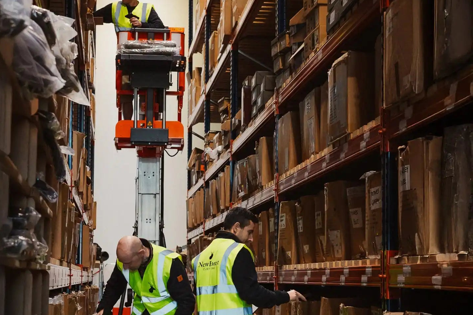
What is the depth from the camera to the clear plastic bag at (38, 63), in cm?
229.5
